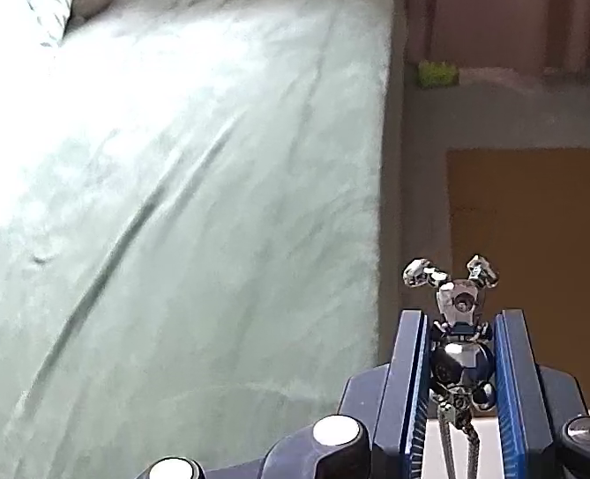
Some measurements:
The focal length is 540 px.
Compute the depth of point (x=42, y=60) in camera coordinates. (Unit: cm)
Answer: 123.1 cm
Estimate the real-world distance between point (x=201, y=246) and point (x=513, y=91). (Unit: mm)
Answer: 1288 mm
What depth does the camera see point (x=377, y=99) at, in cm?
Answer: 85.0 cm
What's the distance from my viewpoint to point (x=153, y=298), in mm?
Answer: 620 mm
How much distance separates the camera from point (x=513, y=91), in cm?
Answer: 156.2 cm
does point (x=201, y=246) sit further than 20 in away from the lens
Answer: yes
